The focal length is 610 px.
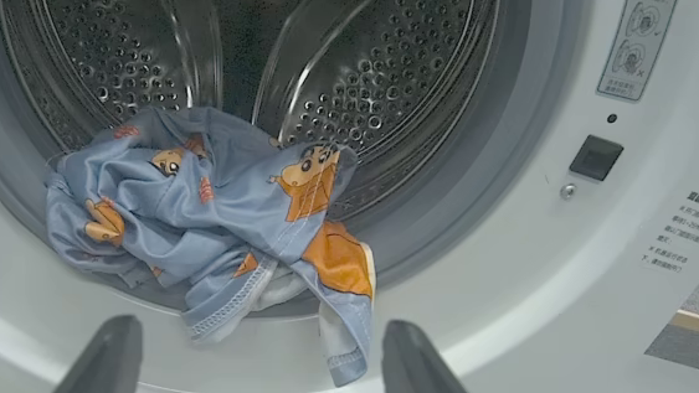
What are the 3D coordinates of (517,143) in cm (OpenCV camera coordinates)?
(8.5, -2.6, 33.1)

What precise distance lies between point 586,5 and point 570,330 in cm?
18.2

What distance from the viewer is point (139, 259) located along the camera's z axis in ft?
1.099

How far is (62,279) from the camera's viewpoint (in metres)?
0.340

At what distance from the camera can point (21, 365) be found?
0.343 metres

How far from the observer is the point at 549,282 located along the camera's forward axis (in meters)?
0.367

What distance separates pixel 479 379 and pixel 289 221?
0.518 feet

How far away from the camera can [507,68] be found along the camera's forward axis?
32.9 centimetres

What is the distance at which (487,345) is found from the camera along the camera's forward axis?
0.378 meters

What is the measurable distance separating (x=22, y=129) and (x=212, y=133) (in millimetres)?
111

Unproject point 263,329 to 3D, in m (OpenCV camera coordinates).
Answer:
(-0.055, 0.084, 0.374)

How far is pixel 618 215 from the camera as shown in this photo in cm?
35.1

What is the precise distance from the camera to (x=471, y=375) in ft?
1.248

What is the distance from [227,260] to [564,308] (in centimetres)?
19.6

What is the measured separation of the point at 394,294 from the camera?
1.226 ft

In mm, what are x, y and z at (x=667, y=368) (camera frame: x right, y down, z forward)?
(576, 317, 1143)

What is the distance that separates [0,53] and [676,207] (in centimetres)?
36.9

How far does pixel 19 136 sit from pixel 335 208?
0.606 ft
